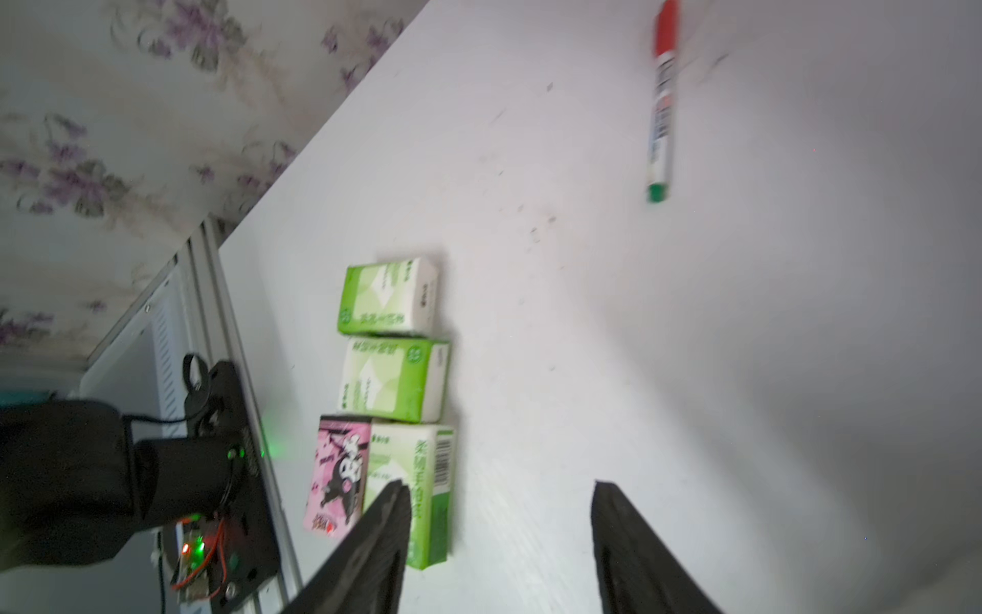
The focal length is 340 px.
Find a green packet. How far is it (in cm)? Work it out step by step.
Pixel: (394, 376)
Endpoints: (343, 370), (445, 384)
Span in the image = sqrt((445 - 343)^2 + (384 - 370)^2) = 103 px
Physical span: about 7.7 cm
Depth = focal length * physical span / span in the image = 340 * 7.7 / 103 = 25.4 cm
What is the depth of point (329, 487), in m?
0.23
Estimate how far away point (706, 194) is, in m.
0.21
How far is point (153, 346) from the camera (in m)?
0.43
